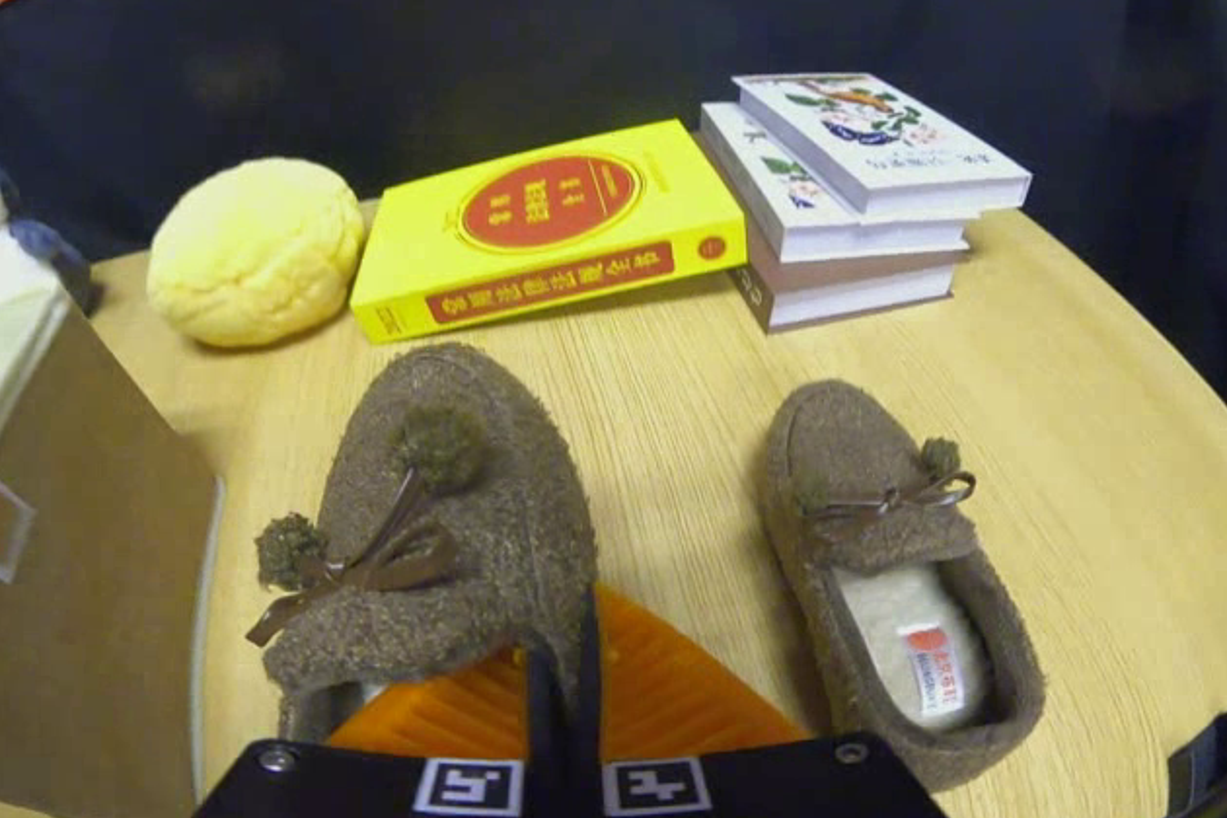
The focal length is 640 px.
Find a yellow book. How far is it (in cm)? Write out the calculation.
Location: (550, 228)
Edge pixels: (358, 268), (729, 187)
Apparent span = √((729 - 358)² + (268 - 187)²) = 380 px
Real span ≈ 27.1 cm
Distance = focal length · real span / apparent span = 640 · 27.1 / 380 = 45.6 cm
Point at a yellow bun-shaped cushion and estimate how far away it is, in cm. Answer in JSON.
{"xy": [258, 252], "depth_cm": 38.3}
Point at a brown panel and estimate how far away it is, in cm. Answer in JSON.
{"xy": [92, 598], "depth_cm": 18.2}
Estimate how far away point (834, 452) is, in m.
0.252
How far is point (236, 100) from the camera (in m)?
0.571
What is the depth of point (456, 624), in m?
0.108
